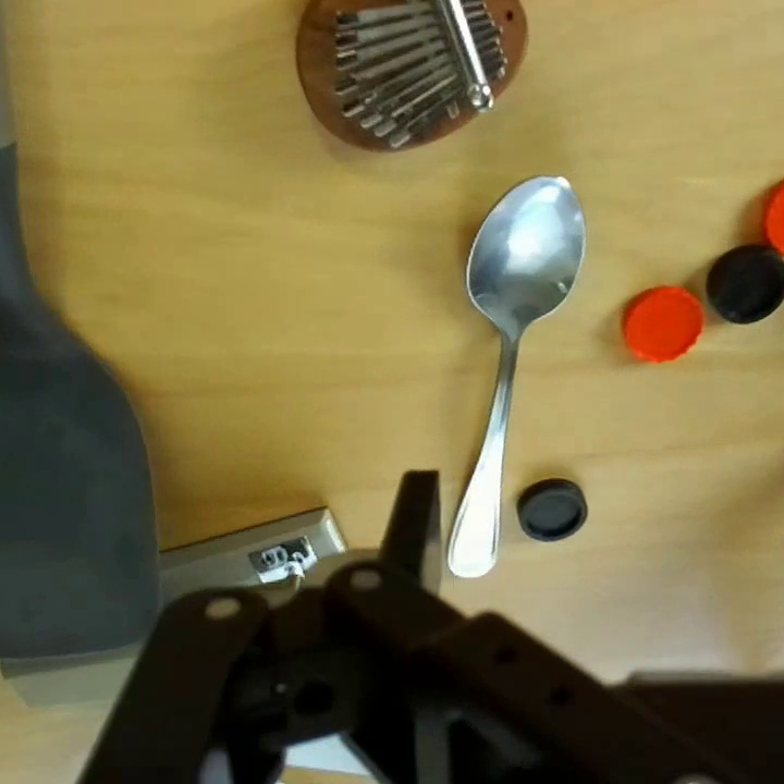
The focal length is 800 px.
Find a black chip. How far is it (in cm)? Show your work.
Position in the image: (553, 511)
Endpoints: (518, 521), (585, 498)
Size in the image = √((585 - 518)² + (521 - 498)²) = 71 px
True size ≈ 3.2 cm
Distance from the camera = focal length · true size / size in the image = 800 · 3.2 / 71 = 36.1 cm
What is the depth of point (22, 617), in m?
0.294
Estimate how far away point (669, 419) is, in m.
0.348
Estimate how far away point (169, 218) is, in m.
0.267
